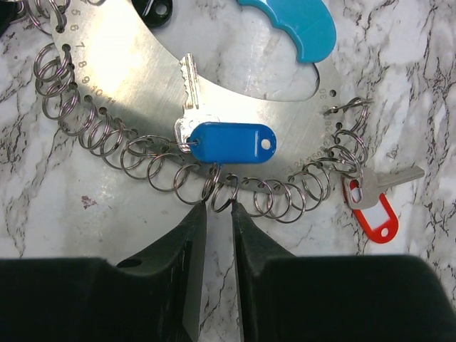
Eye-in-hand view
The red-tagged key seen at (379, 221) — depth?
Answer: 0.174 metres
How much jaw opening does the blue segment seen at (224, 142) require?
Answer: 0.022 metres
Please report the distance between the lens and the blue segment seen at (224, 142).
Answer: 0.152 metres
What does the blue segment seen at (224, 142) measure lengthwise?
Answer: 0.045 metres
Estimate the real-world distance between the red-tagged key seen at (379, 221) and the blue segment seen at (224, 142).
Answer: 0.109 metres
